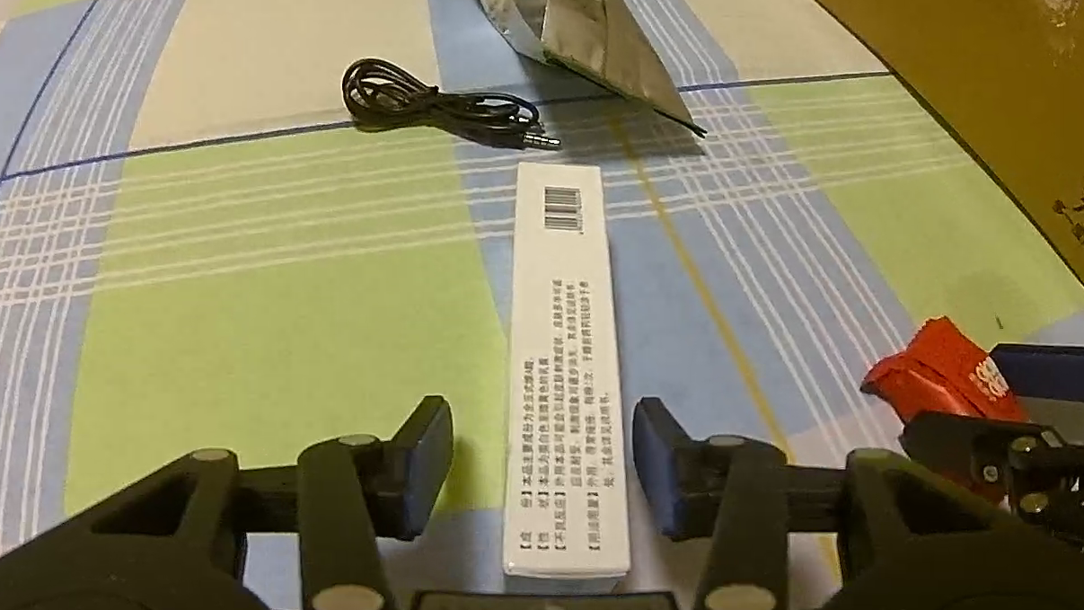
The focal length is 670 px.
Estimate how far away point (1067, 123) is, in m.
0.232
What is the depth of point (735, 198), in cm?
26.1
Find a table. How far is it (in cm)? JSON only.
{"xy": [192, 232], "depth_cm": 22.8}
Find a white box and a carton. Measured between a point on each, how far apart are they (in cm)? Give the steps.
White box: pixel (562, 358), depth ~ 15.0 cm
Carton: pixel (1000, 34), depth ~ 25.6 cm
Gap across the image ~ 24.9 cm
Depth gap = 25.6 - 15.0 = 10.6 cm
Distance = sqrt(gap across the image**2 + depth gap**2) = sqrt(24.9**2 + 10.6**2) = 27.1 cm
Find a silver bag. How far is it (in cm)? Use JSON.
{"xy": [578, 7], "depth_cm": 24.9}
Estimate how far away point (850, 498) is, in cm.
8.6
